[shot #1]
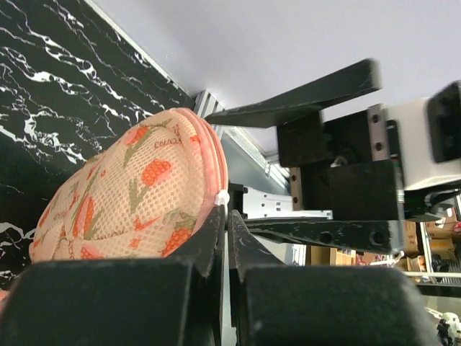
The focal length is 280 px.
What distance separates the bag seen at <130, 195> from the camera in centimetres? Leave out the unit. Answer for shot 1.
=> 16.8
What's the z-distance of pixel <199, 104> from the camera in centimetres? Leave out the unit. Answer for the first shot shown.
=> 68.3
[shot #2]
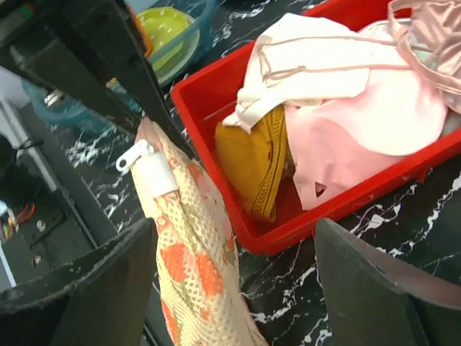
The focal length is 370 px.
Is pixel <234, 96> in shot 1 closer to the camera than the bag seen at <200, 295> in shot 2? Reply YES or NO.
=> NO
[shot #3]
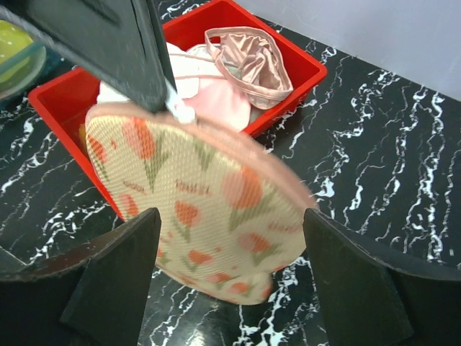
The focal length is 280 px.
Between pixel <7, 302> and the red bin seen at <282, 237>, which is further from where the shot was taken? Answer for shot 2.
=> red bin seen at <282, 237>
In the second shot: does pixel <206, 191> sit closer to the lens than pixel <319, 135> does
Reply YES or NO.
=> YES
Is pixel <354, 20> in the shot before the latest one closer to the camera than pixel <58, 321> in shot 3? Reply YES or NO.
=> NO
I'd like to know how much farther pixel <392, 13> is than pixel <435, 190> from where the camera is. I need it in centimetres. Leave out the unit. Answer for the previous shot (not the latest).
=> 6.5
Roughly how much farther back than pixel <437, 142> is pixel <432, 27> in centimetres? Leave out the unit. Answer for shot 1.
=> 30.5
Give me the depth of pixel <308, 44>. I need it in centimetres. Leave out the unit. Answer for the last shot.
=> 66.2
